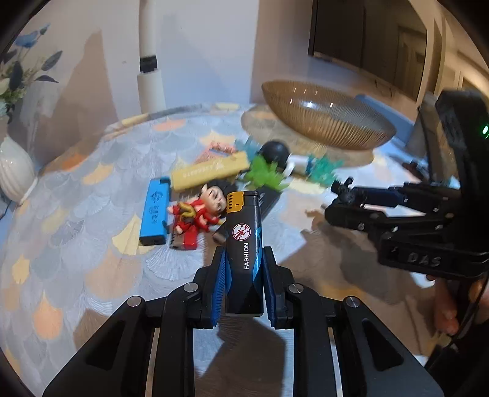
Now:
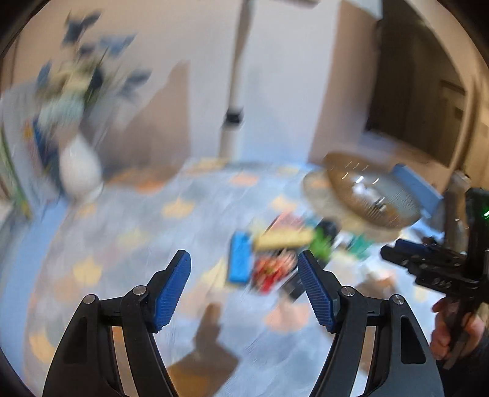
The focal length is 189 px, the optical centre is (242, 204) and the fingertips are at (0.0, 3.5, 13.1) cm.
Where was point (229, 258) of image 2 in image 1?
[144, 211]
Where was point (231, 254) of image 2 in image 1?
[145, 205]
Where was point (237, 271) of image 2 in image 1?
[150, 225]
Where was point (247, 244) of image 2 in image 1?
[164, 189]
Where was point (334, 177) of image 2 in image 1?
[278, 105]
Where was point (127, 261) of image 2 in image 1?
[47, 246]
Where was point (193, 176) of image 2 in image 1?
[115, 136]
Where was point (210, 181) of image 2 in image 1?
[130, 136]
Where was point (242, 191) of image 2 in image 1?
[165, 135]
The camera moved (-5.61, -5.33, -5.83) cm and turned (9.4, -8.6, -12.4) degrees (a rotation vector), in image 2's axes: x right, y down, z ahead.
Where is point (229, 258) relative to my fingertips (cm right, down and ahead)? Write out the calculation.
Same point in image 1: (144, 211)
Lens distortion: too large to triangulate
Depth: about 23.2 cm
Right of the camera: about -1.6 cm
Down from the camera: about 6.9 cm
Offset = (right, down, depth) - fingertips = (-1.6, 6.9, 23.2) - (0.0, 3.5, 13.1) = (-1.6, 3.4, 10.1) cm
Would the fingertips close on that exact spot? no
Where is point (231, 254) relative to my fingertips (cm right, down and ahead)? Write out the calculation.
Same point in image 1: (145, 205)
Lens distortion: too large to triangulate
Depth: about 23.5 cm
Right of the camera: about -1.4 cm
Down from the camera: about 6.4 cm
Offset = (right, down, depth) - fingertips = (-1.4, 6.4, 23.5) - (0.0, 3.5, 13.1) = (-1.4, 2.9, 10.4) cm
Would the fingertips close on that exact spot? no
